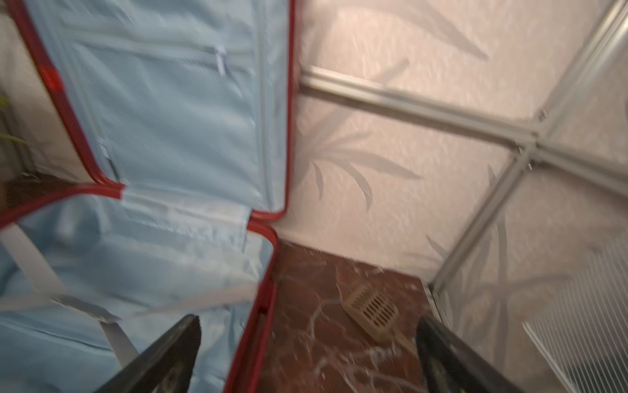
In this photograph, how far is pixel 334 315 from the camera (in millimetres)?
448

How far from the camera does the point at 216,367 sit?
320 millimetres

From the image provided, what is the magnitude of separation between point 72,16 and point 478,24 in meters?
0.635

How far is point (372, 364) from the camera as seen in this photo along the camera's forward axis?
0.389m

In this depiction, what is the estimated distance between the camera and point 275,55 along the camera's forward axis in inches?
11.73

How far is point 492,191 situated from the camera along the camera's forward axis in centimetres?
48.2

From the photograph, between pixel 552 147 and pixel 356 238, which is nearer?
pixel 552 147

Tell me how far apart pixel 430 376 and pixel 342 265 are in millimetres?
495

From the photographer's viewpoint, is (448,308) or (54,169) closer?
(448,308)

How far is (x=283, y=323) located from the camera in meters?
0.415

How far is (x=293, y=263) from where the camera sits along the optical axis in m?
0.540

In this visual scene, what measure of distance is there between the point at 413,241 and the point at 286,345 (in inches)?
15.40

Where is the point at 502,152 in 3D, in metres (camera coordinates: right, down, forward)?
(0.406, -0.088, 0.456)

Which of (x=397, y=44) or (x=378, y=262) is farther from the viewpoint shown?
(x=378, y=262)

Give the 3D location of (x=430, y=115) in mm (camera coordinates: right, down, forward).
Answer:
(232, -144, 414)

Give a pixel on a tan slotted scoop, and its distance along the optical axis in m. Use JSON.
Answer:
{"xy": [372, 311], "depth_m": 0.448}

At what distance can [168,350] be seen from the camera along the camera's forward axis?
0.242 ft

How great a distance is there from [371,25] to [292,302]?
516 millimetres
